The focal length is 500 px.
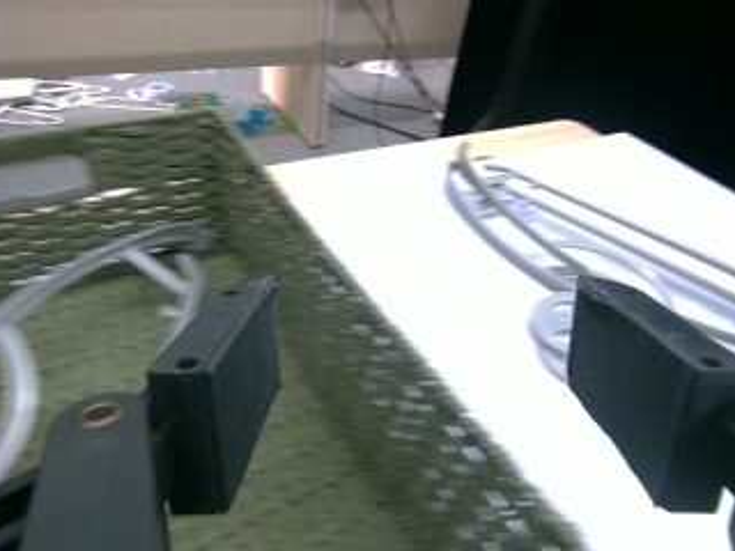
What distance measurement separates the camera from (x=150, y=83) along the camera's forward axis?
7.107 ft

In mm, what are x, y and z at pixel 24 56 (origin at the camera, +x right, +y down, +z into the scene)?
(-933, -597, 1379)

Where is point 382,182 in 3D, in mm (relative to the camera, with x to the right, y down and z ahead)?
(17, -101, 543)

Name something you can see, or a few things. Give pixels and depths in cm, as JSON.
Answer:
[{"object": "green basket", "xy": [359, 334], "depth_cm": 24.2}]

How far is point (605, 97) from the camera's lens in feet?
4.228

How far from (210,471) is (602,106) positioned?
1475mm

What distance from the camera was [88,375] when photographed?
1.028 ft

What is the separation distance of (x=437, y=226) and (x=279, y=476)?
0.291m

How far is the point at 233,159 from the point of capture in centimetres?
34.1

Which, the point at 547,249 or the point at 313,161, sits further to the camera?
the point at 313,161

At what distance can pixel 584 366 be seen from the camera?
98 millimetres

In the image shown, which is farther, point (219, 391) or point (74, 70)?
point (74, 70)

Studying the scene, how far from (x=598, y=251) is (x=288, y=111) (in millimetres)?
1768

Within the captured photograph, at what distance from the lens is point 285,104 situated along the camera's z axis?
203.4 cm

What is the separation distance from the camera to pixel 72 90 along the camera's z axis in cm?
205.8

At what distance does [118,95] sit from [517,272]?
2137mm

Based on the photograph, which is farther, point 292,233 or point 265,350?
point 292,233

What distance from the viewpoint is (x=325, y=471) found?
281 mm
